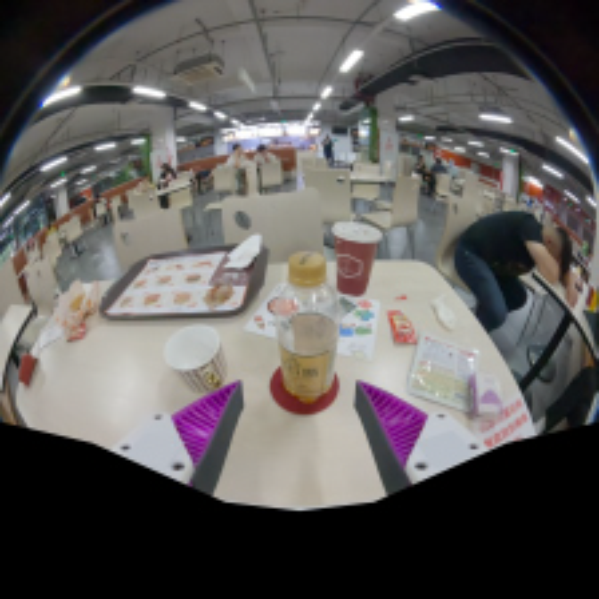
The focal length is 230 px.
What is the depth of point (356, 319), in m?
0.393
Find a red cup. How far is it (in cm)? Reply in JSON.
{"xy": [354, 258], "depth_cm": 39.3}
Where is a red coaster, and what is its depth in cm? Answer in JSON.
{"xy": [303, 407], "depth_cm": 25.9}
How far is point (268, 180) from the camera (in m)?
3.555
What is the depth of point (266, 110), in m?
5.513
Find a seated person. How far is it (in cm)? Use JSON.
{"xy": [498, 260], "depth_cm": 81.1}
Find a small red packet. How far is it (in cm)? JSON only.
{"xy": [399, 327], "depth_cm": 36.5}
